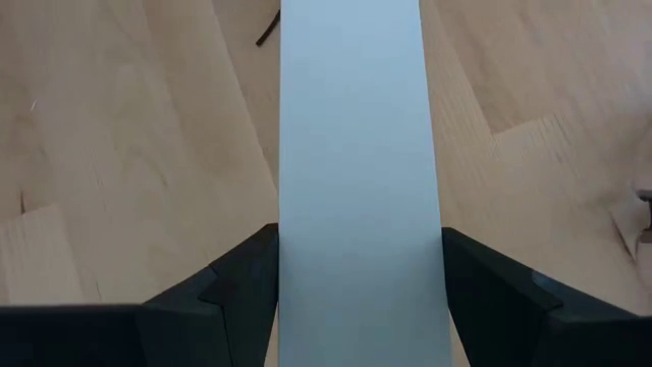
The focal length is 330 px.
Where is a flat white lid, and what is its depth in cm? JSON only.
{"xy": [351, 153], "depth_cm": 10.9}
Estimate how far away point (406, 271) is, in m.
0.101
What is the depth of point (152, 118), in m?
0.213
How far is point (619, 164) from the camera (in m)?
0.193
